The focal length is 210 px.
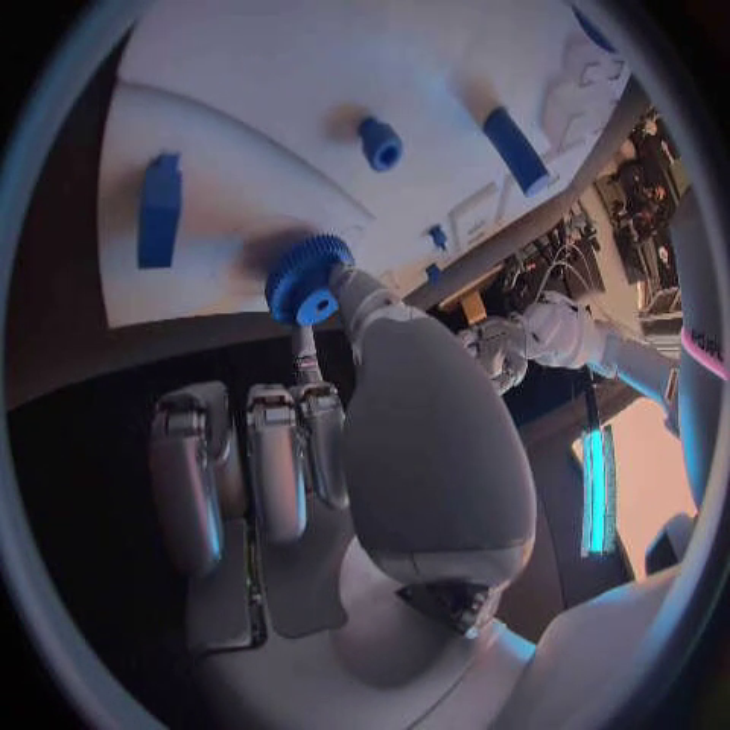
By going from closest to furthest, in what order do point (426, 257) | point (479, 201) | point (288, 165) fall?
point (288, 165) → point (479, 201) → point (426, 257)

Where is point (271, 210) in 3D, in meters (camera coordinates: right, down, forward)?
(-0.043, -0.061, 0.085)

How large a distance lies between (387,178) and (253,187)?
73 millimetres

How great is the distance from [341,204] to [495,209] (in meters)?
0.189

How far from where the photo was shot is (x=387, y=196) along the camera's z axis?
114mm

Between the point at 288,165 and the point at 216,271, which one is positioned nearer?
the point at 288,165

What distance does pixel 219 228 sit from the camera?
7.5 centimetres

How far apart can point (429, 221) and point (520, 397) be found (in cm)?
311.3

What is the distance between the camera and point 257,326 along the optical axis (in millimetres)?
203

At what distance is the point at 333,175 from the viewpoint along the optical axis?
0.084 metres

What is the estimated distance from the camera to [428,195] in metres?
0.128

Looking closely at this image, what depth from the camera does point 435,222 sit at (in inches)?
6.71

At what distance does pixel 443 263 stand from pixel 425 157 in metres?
0.231

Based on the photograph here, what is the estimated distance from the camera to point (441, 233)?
0.584 feet

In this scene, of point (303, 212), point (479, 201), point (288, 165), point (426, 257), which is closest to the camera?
point (288, 165)

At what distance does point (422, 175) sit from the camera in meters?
0.106

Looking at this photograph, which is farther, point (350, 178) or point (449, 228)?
point (449, 228)

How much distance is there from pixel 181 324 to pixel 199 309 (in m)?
0.030

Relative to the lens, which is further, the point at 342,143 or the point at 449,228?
the point at 449,228

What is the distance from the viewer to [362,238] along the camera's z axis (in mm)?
146

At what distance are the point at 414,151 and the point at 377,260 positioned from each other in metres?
0.107

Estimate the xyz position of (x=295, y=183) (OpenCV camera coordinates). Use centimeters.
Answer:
(-2.9, -6.7, 7.8)

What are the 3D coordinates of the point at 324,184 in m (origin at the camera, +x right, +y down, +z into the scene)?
(-0.017, -0.072, 0.087)
